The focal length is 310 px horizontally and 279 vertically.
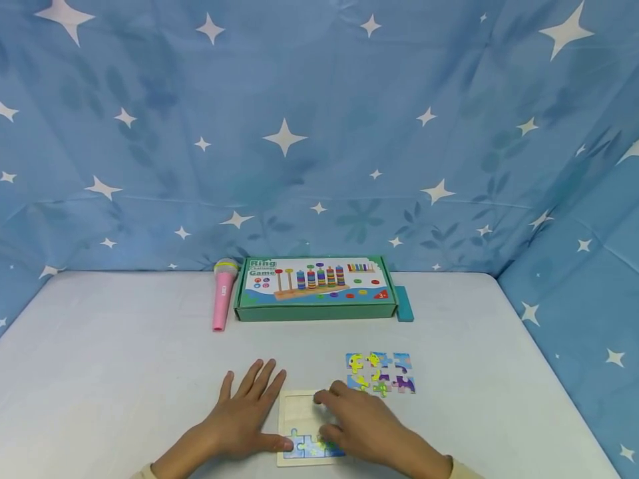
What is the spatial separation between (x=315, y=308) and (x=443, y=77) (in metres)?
0.470

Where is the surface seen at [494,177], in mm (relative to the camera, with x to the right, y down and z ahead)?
(309, -121, 551)

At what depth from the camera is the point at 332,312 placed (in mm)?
615

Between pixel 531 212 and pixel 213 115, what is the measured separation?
593 millimetres

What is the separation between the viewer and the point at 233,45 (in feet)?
1.244

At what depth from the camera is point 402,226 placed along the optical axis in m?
0.647

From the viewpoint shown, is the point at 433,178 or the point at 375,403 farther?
the point at 433,178

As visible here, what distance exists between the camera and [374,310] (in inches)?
24.38

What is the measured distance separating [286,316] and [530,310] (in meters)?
0.492

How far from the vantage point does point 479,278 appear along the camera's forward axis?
2.405ft

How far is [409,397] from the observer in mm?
517

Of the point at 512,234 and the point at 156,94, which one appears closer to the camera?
the point at 156,94

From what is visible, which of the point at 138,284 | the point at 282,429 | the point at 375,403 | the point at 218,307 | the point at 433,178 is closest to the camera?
the point at 375,403

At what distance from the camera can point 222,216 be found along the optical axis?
23.35 inches

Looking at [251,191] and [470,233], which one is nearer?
[251,191]

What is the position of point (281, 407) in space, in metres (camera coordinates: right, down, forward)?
(-0.060, 0.299, 0.500)

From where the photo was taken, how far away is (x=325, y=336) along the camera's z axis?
1.998 feet

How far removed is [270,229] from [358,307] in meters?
0.248

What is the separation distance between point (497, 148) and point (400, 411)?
0.492 m

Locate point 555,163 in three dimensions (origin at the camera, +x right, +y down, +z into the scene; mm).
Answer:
(388, -139, 513)

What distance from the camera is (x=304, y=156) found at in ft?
1.646

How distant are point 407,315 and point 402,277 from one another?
0.400 feet

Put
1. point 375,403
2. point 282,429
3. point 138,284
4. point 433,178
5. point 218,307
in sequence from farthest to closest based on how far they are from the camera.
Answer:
point 138,284, point 218,307, point 433,178, point 282,429, point 375,403
